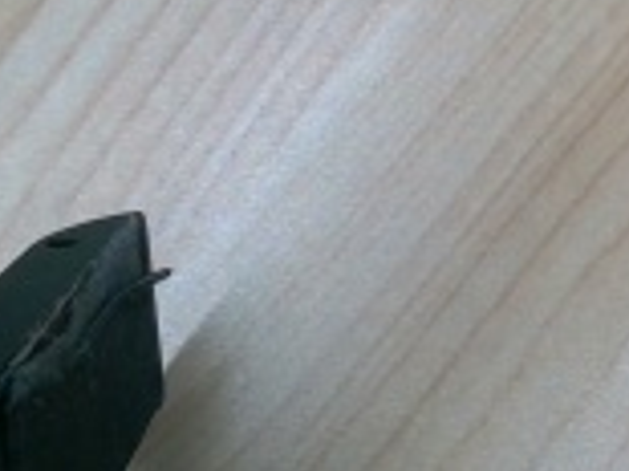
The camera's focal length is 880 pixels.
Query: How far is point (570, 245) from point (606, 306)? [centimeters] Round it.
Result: ~1 centimetre
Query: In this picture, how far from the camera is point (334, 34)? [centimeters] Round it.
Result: ~13 centimetres
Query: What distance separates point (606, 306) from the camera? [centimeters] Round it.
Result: ~10 centimetres
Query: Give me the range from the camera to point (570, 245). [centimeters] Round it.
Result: ~11 centimetres
